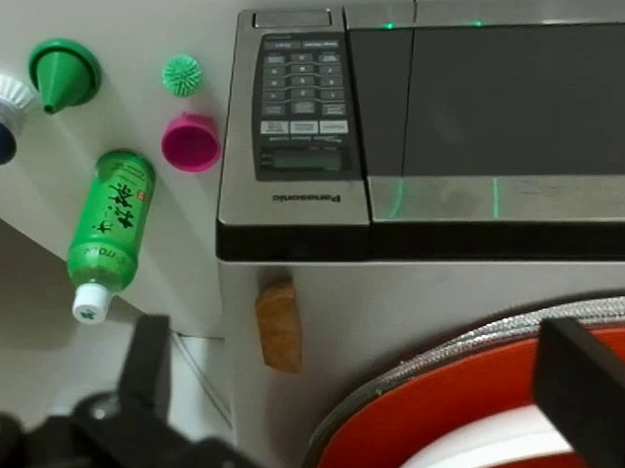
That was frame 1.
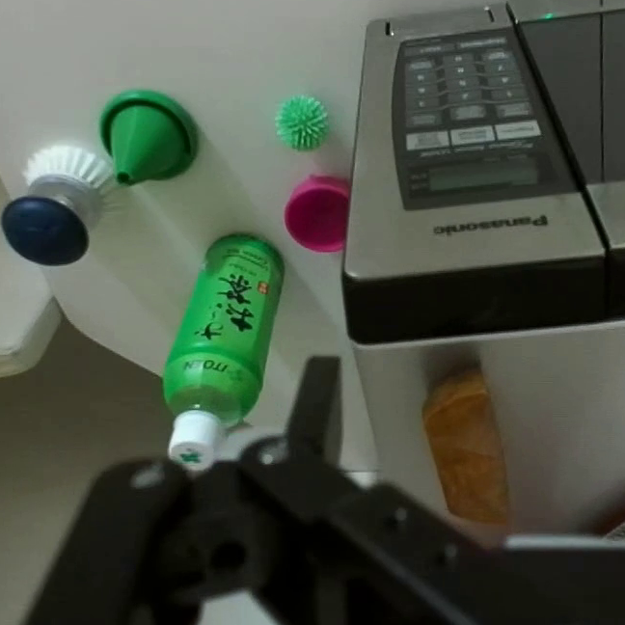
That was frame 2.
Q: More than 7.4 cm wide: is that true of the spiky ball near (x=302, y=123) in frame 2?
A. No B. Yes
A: A. No
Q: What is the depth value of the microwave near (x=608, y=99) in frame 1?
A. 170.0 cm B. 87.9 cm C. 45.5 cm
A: C. 45.5 cm
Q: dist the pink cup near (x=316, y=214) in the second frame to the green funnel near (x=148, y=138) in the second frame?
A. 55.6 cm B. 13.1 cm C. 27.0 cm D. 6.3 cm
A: B. 13.1 cm
